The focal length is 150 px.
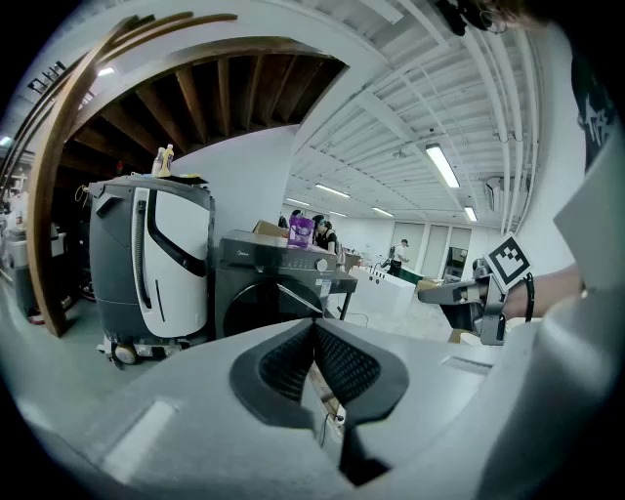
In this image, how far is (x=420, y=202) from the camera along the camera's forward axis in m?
3.782

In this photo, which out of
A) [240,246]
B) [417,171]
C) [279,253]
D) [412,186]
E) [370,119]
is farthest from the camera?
[412,186]

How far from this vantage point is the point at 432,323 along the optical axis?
7.655 ft

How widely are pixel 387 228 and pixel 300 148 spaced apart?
4.314 m

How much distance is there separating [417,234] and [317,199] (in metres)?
4.088

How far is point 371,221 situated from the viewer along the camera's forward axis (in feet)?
18.018

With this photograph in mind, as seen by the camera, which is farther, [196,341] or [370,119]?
[370,119]

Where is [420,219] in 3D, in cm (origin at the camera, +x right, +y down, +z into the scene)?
(422.9, -116.9, 497.4)

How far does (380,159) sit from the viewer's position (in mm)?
2448

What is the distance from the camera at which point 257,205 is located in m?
1.881

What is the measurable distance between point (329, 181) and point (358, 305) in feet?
11.291

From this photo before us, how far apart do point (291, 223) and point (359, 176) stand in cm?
323.7

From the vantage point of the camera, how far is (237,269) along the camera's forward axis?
1.937 ft

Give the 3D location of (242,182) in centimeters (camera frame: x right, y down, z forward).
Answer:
(-88.7, -85.7, 169.4)

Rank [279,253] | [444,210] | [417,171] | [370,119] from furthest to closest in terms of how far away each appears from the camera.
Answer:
[444,210]
[417,171]
[370,119]
[279,253]

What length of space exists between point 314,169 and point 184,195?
357.7 cm

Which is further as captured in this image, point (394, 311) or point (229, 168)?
point (394, 311)

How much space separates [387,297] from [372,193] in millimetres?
3115

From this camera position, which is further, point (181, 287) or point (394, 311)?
point (394, 311)

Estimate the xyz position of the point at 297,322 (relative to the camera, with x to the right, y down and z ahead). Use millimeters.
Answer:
(-11, 53, 100)

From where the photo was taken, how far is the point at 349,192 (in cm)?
466.8

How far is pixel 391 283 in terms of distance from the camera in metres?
2.789

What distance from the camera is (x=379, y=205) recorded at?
5064 millimetres
